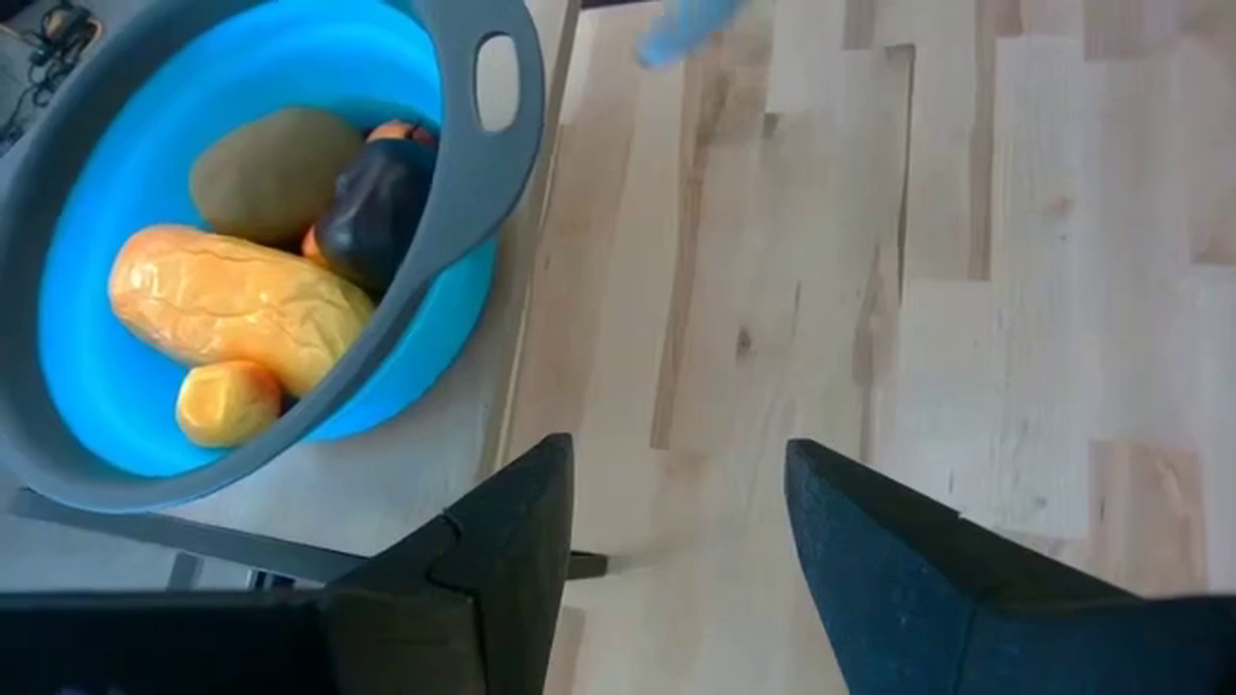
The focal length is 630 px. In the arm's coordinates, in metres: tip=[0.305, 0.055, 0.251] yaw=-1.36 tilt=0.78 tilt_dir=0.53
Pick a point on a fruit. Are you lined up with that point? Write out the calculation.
Fruit: pixel (230, 307)
Spot straight below the gripper: (783, 557)
Offset right in the image ≈ -0.162 m
Offset up in the image ≈ 0.069 m
Image right, in the arm's axes = (cos(yaw), sin(yaw)) = (cos(-1.36), sin(-1.36)) = (0.209, -0.978)
Image up, in the arm's axes = (-sin(yaw), cos(yaw)) = (0.978, 0.209)
Move = offset right · image right + offset up · image up = -0.162 · (0.209, -0.978) + 0.069 · (0.978, 0.209) = (0.034, 0.173) m
New position = tip + move = (0.305, 0.055) + (0.034, 0.173) = (0.339, 0.228) m
Distance to move = √(0.034² + 0.173²) = 0.176 m
Lined up (within 0.02 m)? 0.176 ≥ 0.02, so no
